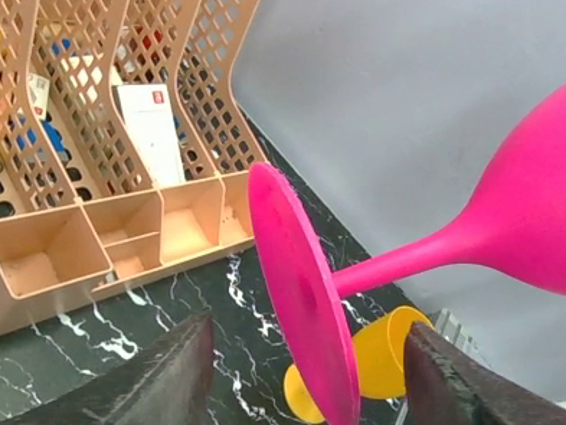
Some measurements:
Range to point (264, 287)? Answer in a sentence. Along the camera's viewing axis, point (264, 287) is 68.1 centimetres out.
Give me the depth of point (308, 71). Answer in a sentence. From the look of it, point (308, 71) is 80.1 centimetres from the camera.
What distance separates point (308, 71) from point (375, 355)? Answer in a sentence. Measured point to point, point (308, 71) and point (375, 355) are 43.1 centimetres apart.
